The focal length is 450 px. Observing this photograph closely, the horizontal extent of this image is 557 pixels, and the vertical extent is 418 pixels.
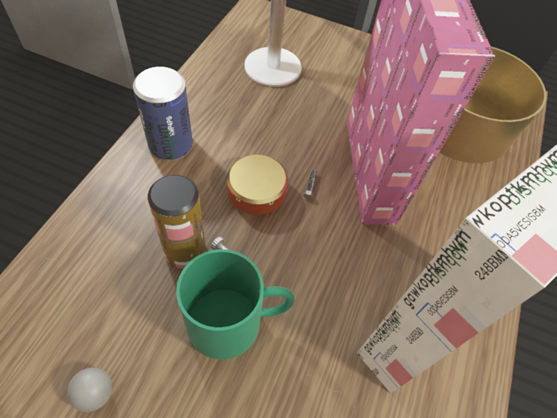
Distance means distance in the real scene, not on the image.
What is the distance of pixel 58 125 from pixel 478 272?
1612mm

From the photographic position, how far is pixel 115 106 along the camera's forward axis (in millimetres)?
1645

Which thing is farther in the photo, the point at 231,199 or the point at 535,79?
the point at 535,79

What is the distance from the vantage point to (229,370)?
502 mm

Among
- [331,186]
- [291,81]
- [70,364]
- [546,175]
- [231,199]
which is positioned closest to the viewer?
[546,175]

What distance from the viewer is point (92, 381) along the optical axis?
44.7 cm

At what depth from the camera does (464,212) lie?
0.647 metres

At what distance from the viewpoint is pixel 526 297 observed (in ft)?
0.869

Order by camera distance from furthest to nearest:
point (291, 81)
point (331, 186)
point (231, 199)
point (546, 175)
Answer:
point (291, 81), point (331, 186), point (231, 199), point (546, 175)

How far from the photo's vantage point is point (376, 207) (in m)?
0.586

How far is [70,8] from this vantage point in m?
1.489

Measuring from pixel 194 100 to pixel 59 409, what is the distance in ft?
1.566

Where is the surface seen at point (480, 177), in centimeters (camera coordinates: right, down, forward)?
(31.2, -4.9, 68.6)

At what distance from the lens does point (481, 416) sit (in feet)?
1.626

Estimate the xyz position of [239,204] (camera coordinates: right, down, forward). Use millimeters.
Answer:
(-53, -6, 605)

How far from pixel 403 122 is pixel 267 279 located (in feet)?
0.829

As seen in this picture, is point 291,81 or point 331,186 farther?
point 291,81

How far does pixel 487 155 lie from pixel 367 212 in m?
0.238

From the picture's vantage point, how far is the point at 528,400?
1182 millimetres

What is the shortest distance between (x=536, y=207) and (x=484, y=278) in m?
0.055

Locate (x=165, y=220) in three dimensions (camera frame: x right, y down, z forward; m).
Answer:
(-0.118, 0.012, 0.465)

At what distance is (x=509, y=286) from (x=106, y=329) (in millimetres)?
430

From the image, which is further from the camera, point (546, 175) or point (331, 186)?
point (331, 186)
